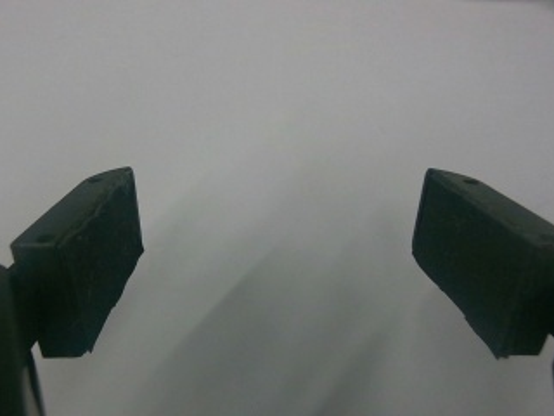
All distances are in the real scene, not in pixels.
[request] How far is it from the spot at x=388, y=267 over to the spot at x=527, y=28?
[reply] About 14.2 centimeters apart.
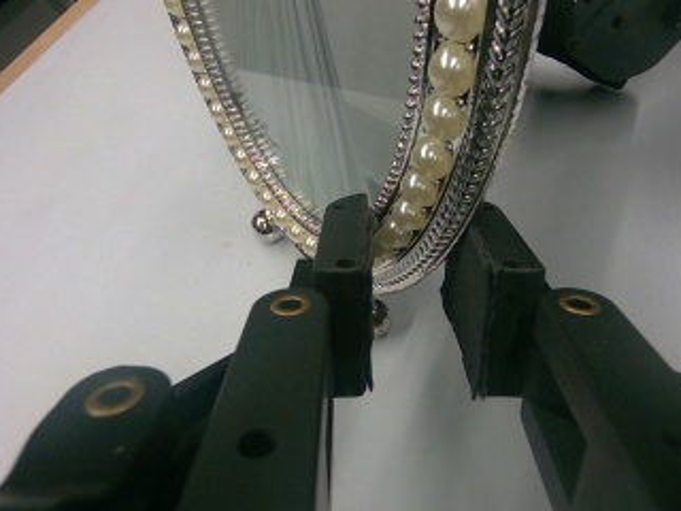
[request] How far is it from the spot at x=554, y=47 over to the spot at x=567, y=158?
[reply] About 3.5 centimeters apart.
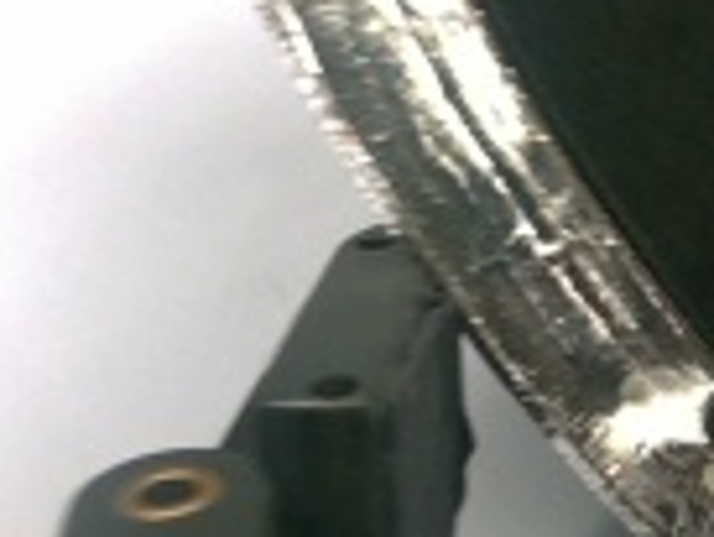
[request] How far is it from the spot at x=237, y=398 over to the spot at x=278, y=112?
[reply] About 6.0 centimeters apart.
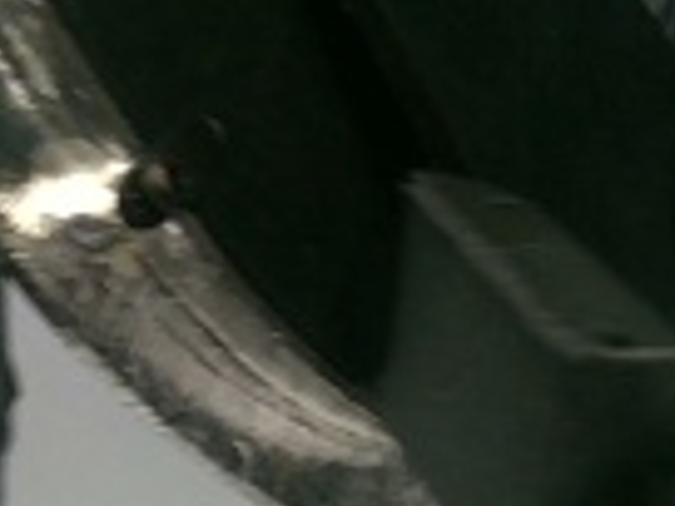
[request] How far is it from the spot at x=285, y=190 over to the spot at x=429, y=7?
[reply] About 2.7 centimeters apart.
